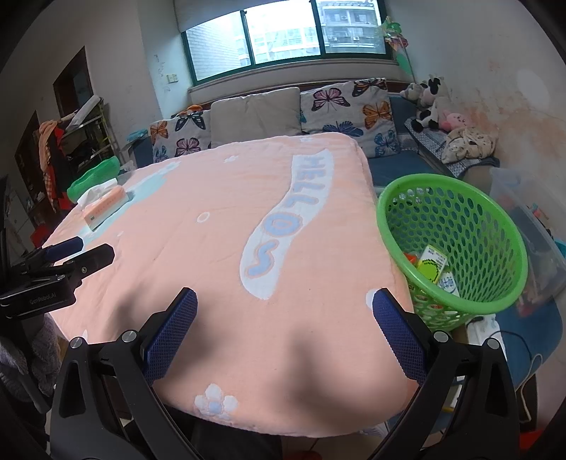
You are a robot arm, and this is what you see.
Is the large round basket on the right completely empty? No, there are packages inside it.
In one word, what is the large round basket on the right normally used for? Storage
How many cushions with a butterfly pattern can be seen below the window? Two cushions
the spot at pixel 235,304 vs the spot at pixel 348,220, which is further away the spot at pixel 348,220
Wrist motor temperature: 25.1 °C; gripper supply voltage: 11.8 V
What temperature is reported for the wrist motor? The wrist motor temperature is 25.1 °C.
the spot at pixel 125,129 vs the carton at 433,264, which is further away the spot at pixel 125,129
